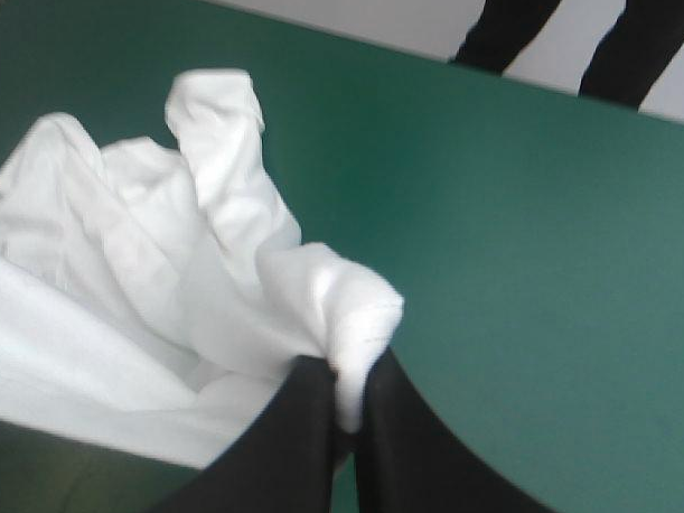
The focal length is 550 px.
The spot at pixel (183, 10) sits 692 mm from the camera.
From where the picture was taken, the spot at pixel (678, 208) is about 507 mm away.
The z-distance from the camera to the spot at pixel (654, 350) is 462 mm.
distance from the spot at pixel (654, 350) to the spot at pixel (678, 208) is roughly 137 mm
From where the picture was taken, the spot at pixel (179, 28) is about 680 mm away.
